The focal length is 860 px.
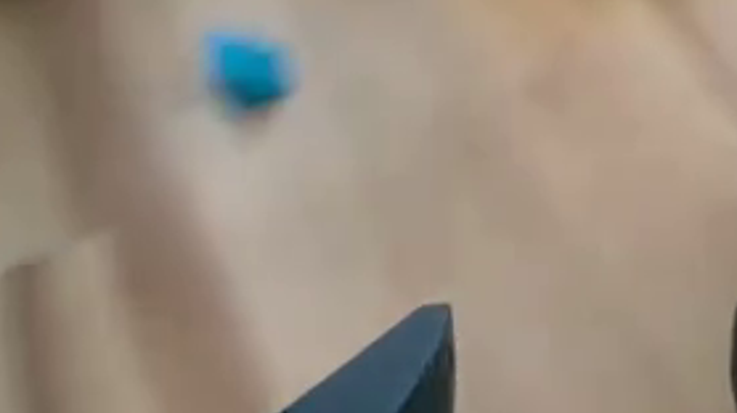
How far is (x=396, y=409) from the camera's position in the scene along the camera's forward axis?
77mm

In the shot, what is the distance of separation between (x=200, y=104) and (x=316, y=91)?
0.06m

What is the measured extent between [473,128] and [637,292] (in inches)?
4.20

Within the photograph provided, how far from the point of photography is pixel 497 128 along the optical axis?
37.8cm

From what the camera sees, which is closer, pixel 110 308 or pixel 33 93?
pixel 110 308

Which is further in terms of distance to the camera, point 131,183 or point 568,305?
point 131,183

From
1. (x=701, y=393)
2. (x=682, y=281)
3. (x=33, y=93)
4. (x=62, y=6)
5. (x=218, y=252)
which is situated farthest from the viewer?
(x=62, y=6)

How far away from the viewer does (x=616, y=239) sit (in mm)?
336

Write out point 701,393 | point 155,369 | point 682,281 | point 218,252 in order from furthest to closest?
point 218,252
point 155,369
point 682,281
point 701,393

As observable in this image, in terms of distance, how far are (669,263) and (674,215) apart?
0.073 feet

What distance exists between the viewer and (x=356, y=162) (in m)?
0.38

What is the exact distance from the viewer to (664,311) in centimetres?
31.4

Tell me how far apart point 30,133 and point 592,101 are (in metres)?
0.26

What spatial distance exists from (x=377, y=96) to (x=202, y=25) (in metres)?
0.11

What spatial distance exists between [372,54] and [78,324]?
174mm

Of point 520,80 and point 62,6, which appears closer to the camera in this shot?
point 520,80

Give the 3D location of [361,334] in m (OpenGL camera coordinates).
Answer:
(-0.001, -0.049, -0.336)

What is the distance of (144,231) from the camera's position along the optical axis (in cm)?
38.4

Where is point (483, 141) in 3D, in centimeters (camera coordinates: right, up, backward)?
(5.2, 2.9, -37.6)

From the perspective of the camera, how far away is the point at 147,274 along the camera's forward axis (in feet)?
1.22

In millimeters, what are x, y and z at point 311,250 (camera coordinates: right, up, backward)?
(-21, -18, -362)

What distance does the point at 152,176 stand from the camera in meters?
0.40

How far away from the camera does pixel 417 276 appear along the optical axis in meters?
0.34
